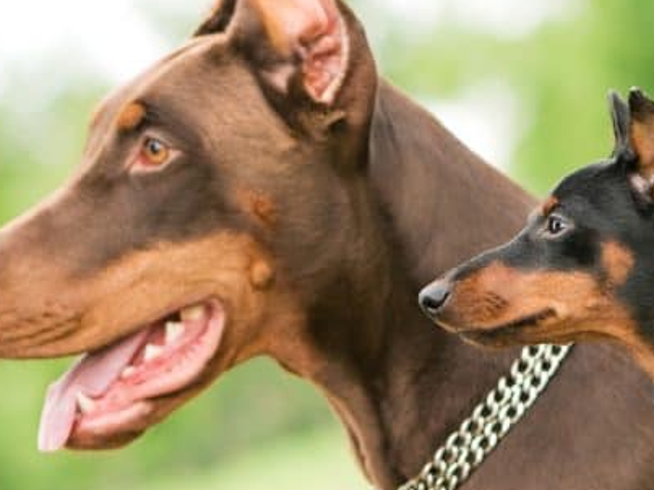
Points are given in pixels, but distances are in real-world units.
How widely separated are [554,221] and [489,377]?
0.50m

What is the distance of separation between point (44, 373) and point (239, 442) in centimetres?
1382

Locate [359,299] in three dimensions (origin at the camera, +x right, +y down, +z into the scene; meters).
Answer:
(0.07, 0.11, 3.77)

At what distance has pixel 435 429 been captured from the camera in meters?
3.74

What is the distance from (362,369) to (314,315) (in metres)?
0.16

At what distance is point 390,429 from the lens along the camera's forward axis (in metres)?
3.82

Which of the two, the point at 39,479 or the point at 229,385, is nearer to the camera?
the point at 39,479

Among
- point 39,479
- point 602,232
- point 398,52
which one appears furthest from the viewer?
point 398,52

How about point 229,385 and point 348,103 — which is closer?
point 348,103

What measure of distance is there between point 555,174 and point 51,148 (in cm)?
1110

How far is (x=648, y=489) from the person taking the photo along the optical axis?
359cm

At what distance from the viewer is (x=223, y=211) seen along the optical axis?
12.2 ft

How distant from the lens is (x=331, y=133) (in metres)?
3.74

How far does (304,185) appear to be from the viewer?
373 centimetres

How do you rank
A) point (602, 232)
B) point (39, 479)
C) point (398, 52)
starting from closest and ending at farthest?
point (602, 232) < point (39, 479) < point (398, 52)

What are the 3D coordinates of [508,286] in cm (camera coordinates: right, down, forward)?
(33, 7, 323)

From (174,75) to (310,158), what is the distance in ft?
1.14

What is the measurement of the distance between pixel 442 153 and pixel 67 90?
119ft

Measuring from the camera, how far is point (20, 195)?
97.8ft

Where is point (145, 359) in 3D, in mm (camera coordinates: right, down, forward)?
(-383, 241, 3799)

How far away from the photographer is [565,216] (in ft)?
11.0

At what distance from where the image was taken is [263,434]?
46339 mm
